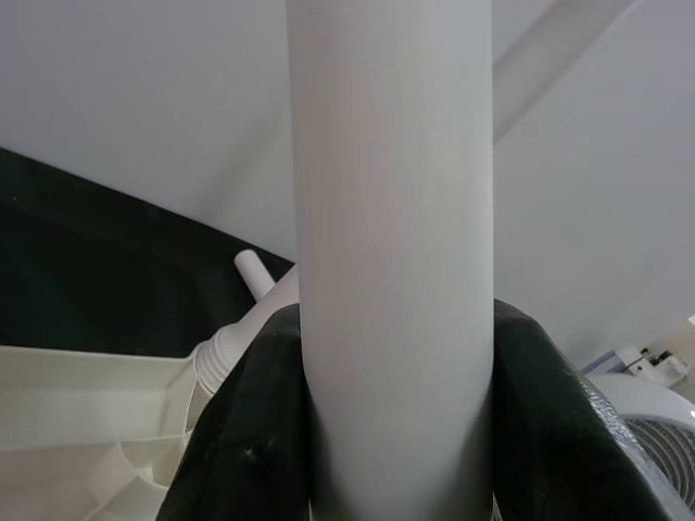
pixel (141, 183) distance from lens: 412 mm.
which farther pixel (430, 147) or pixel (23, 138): Pixel (23, 138).
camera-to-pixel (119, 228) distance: 383 mm.
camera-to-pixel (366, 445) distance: 63 mm.
